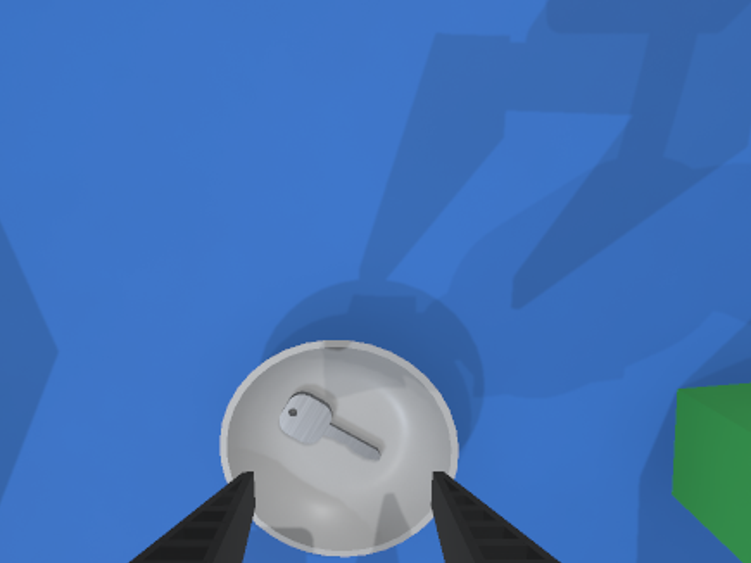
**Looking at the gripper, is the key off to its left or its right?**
left

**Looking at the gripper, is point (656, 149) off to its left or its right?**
right

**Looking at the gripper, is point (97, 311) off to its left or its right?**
left

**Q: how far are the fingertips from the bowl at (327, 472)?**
2.5 inches

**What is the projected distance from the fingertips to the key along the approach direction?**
2.1 inches

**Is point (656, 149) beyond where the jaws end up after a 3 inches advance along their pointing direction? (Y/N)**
N

